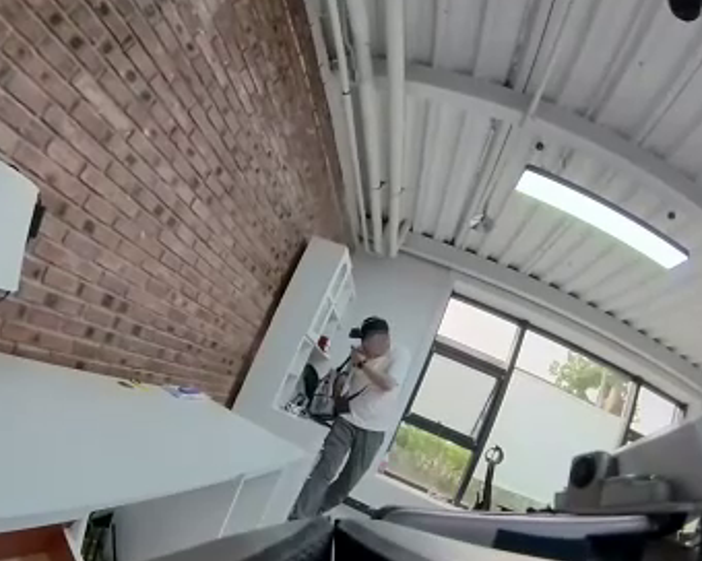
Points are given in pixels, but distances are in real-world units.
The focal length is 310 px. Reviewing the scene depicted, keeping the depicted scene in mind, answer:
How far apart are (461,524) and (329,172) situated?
7.857ft

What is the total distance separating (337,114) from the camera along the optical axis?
2012 mm

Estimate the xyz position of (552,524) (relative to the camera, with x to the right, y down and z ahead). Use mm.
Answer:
(70, 76, 74)

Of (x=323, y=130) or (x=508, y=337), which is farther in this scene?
(x=508, y=337)

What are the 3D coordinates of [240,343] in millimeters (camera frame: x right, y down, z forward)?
(-680, 368, 1822)

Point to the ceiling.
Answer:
[496, 23]

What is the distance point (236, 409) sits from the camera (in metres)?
1.77

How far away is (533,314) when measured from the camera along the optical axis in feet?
10.85

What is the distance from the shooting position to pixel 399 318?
3.31 m

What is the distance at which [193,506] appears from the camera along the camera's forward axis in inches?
28.71

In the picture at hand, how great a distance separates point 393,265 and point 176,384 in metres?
2.68

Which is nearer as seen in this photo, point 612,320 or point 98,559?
point 98,559

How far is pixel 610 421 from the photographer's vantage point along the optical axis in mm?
2940

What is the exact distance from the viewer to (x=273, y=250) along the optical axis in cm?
189.1

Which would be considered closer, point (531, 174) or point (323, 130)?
point (531, 174)

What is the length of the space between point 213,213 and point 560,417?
3.90 m

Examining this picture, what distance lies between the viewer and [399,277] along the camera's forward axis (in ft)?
11.45

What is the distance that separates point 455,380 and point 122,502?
11.283ft
